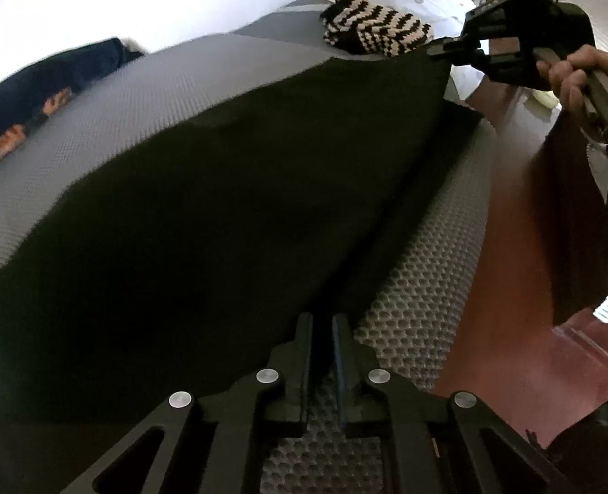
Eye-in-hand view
(1) Tell me how far into the scene the spot at [280, 461] sits, measured from the camera. Use cm. Leave out the unit.
Solution: 9.8
(2) The spot at [395, 339] and the black pants at [209, 211]: which is further from the camera?
Solution: black pants at [209, 211]
(3) Find the distance between the spot at [286, 458] and the camera. Use cm. Leave out the unit.
Solution: 9.9
(4) Using depth, how far is the black pants at [209, 211] from the spot at [485, 326]? Use cm. Leave out the unit.
Solution: 87.9
(5) please estimate depth for the spot at [485, 326]
Use cm. Leave out the unit.
Solution: 72.6
(6) Tell me the distance from the viewpoint to the spot at [370, 10]. Use cm. Leave out the unit.
Solution: 53.2
(7) farther from camera: the spot at [557, 181] than the spot at [187, 188]?
Solution: yep
(8) Quick check: how far is the spot at [370, 10] from the spot at [286, 458]? Use cm. Leave out the unit.
Solution: 85.2
